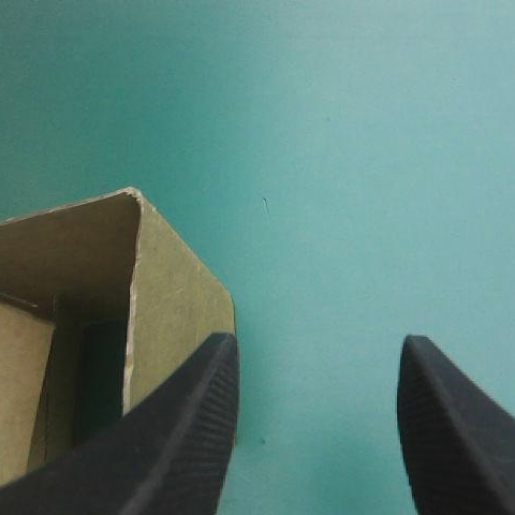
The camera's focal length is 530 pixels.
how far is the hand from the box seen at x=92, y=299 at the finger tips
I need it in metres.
Around 0.262 m to the box seen at x=92, y=299.
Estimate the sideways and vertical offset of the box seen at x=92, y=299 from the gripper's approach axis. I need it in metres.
It's 0.143 m left and 0.088 m down.
